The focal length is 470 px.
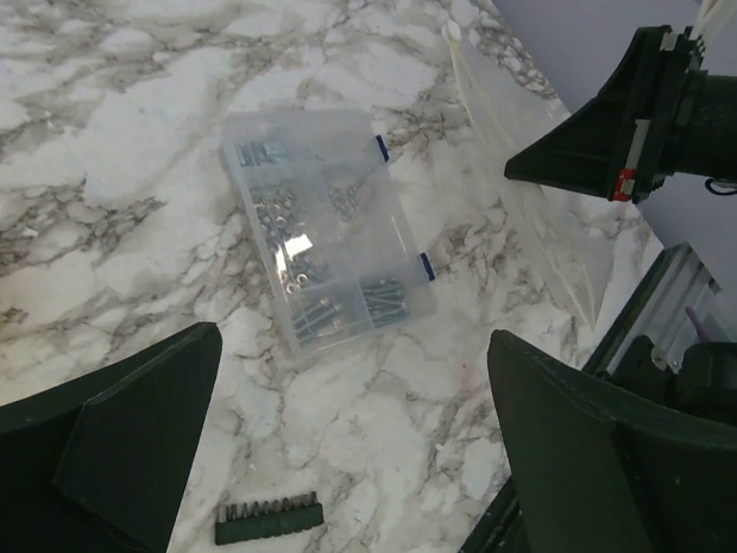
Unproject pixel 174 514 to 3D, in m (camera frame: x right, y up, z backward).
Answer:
(-0.049, -0.060, -0.115)

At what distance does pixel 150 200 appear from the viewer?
0.360m

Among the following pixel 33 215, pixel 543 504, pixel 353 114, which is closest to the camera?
pixel 543 504

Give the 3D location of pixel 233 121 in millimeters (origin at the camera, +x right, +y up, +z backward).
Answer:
(-118, 135, -407)

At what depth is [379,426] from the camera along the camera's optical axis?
1.281 feet

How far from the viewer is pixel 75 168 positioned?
0.342m

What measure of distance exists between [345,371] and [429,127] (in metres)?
0.294

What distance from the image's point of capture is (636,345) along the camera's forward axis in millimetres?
573

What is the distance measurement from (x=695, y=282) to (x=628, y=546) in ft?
2.488

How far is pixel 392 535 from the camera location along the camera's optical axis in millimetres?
368

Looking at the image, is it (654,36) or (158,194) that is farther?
(158,194)

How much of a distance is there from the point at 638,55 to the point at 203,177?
12.57 inches

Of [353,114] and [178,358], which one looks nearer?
[178,358]

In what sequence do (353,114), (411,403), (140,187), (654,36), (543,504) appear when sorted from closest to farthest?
(543,504), (654,36), (140,187), (411,403), (353,114)

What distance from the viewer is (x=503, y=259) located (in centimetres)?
51.5

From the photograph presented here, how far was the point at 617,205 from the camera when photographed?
651mm

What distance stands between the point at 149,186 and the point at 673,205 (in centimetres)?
69.0

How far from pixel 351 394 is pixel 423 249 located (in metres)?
0.165

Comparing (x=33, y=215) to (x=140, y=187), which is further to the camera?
(x=140, y=187)

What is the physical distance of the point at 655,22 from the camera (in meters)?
0.572

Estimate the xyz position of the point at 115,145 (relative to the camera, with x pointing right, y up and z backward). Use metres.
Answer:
(-0.196, 0.102, -0.360)

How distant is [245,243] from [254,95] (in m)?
0.148

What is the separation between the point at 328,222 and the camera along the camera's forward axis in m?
0.422
